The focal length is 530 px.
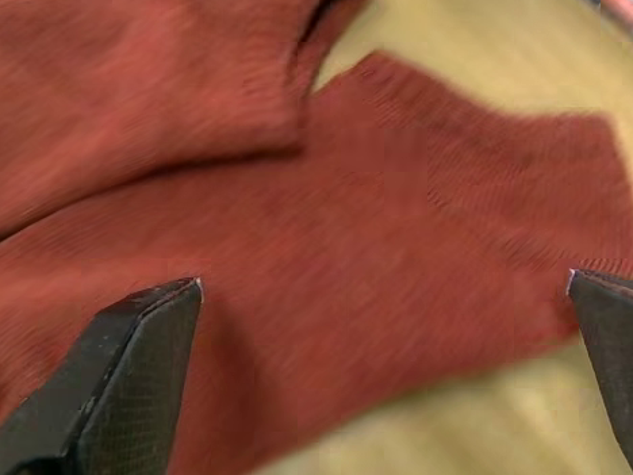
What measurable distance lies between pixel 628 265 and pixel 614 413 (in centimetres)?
5.3

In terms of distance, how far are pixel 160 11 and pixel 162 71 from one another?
23 millimetres

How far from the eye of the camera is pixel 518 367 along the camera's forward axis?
0.403ft

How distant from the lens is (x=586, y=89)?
0.508ft

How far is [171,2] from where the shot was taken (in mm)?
162

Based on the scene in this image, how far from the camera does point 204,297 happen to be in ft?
0.403

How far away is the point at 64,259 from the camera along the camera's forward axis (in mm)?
129

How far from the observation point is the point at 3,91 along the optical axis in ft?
0.481

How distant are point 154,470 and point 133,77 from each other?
111 mm

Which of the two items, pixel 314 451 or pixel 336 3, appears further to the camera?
pixel 336 3

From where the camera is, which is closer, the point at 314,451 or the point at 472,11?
the point at 314,451

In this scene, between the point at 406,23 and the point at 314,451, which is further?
the point at 406,23

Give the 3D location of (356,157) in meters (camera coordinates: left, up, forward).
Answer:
(-0.011, 0.022, 0.145)

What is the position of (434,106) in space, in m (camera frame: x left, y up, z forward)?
(-0.035, 0.038, 0.153)

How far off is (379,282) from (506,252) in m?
0.034

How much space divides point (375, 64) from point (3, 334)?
0.119m

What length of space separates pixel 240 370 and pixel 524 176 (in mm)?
90

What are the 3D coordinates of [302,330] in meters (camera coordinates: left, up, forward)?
(0.003, -0.021, 0.122)

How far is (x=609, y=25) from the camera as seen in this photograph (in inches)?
6.52

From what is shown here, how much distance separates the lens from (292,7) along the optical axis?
6.27 inches

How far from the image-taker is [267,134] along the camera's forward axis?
0.470 feet
